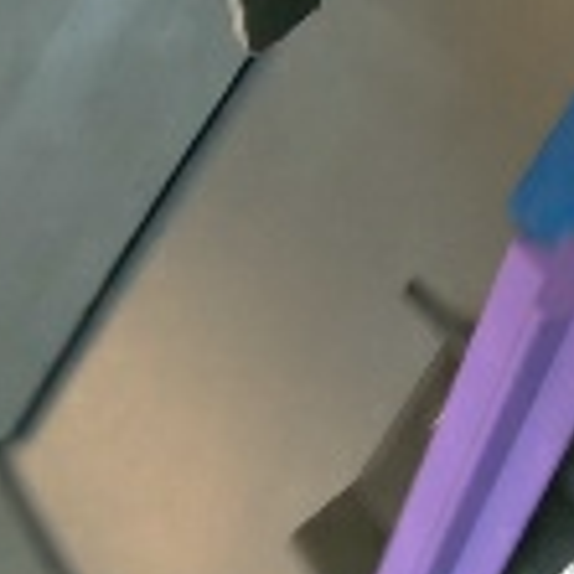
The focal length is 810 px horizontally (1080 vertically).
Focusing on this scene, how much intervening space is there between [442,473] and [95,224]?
0.242 m

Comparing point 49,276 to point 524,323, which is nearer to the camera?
point 524,323

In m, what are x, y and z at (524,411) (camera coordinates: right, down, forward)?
(0.079, 0.031, 0.259)

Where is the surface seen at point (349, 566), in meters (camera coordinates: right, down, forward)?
(0.028, 0.093, 0.355)

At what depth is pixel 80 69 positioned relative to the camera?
0.442 meters

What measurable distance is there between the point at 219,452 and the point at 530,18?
0.227 metres

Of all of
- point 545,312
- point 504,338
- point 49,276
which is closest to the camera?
point 545,312

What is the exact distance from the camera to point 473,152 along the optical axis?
386mm

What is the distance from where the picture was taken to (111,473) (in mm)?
456

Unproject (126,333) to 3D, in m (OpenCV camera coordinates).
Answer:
(-0.088, 0.020, 0.466)

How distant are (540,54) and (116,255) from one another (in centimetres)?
24.3

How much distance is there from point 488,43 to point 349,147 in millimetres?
81

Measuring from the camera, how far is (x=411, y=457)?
14.56 inches

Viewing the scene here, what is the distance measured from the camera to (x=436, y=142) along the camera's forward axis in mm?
396

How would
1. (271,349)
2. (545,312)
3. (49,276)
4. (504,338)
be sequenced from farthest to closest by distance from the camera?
(49,276)
(271,349)
(504,338)
(545,312)

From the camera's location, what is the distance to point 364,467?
0.381 m

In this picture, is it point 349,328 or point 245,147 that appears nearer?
point 349,328

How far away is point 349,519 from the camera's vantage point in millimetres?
368

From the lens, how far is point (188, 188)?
0.461m

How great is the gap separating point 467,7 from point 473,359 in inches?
6.95

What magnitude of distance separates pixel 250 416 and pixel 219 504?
0.038m

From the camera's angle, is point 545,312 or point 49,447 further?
point 49,447

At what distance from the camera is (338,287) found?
0.409 m
